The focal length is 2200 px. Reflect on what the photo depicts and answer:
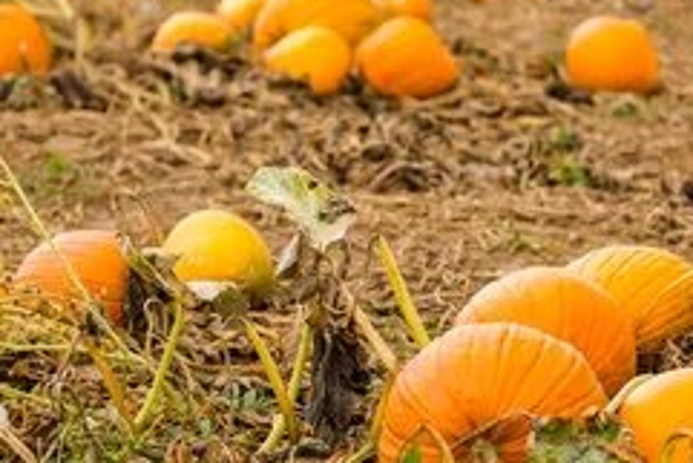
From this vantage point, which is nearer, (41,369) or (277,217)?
(41,369)

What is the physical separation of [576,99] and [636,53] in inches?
8.6

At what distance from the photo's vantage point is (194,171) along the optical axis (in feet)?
17.5

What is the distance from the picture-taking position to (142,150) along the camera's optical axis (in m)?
5.49

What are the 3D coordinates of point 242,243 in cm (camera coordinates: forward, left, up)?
(414, 19, -2)

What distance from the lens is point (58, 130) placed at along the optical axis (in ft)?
18.8

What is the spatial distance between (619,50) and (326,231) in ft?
9.64

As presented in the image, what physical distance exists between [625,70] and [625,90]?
7 cm

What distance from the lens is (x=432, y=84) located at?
593cm

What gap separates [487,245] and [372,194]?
0.57 meters

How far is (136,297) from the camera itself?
12.6ft

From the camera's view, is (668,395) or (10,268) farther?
(10,268)

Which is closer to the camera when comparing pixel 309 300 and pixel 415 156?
pixel 309 300

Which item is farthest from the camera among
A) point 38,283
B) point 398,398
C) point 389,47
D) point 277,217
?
point 389,47

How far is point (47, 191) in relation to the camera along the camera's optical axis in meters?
5.22

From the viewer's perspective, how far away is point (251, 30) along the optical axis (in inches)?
250

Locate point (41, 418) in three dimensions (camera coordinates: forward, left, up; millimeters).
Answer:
(3531, 489, -300)

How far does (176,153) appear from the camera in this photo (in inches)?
214

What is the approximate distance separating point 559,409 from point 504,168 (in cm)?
218

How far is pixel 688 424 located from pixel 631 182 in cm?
204

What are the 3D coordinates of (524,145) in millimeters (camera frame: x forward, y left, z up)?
(5577, -451, 218)

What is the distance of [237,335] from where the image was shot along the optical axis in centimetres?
406

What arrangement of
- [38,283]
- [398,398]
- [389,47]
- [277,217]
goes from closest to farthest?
1. [398,398]
2. [38,283]
3. [277,217]
4. [389,47]
